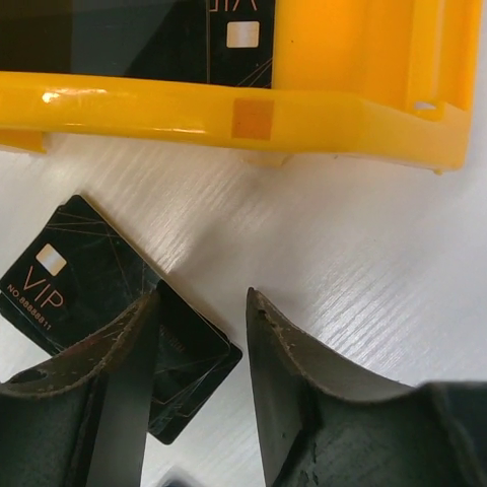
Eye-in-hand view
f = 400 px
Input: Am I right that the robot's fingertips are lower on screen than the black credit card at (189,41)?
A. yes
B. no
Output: A. yes
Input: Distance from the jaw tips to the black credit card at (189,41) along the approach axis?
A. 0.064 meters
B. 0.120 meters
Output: A. 0.064 meters
